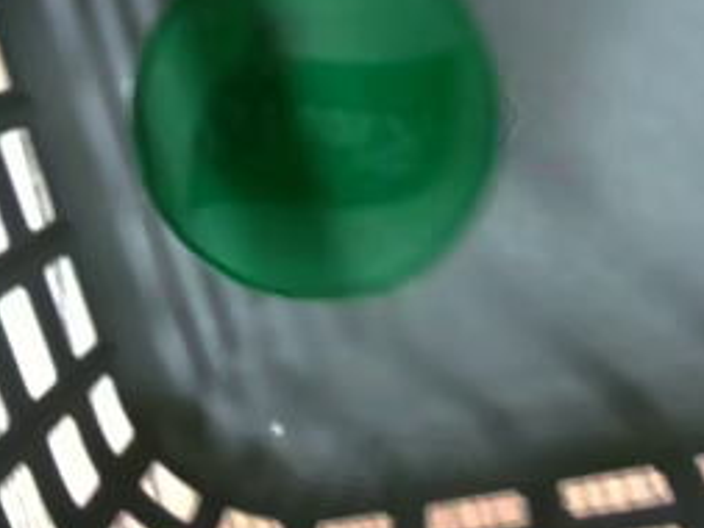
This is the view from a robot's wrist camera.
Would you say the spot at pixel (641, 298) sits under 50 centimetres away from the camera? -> yes
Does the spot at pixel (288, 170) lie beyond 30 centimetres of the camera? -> no
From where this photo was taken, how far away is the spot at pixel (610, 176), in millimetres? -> 239 millimetres
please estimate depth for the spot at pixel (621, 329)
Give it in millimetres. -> 252 millimetres
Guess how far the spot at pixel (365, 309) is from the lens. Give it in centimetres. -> 25.7 centimetres
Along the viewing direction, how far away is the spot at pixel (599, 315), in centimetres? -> 25.1 centimetres
